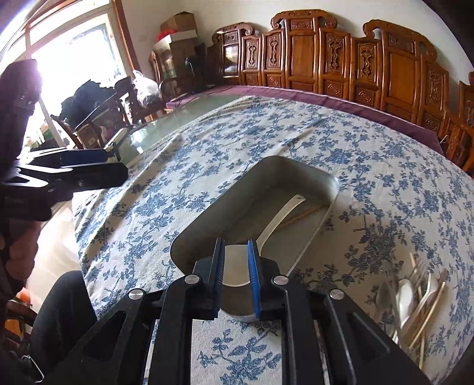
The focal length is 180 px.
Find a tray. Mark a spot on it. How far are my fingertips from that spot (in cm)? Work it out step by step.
Where the fingertips would meet: at (237, 250), depth ≈ 12.9 cm
Tray: at (237, 217), depth ≈ 26.5 cm
Forward = object depth − fingertip depth = 26.5 − 12.9 = 13.6 cm
Right of the fingertips ≈ 0.1 cm
Down from the fingertips ≈ -1.1 cm
Straight-line distance = √(forward² + right² + down²) = √(13.6² + 0.1² + (-1.1)²) = 13.6 cm
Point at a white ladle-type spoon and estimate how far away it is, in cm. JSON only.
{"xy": [236, 266], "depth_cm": 20.5}
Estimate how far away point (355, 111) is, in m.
0.73
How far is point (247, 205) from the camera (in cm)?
27.4
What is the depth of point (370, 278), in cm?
16.2
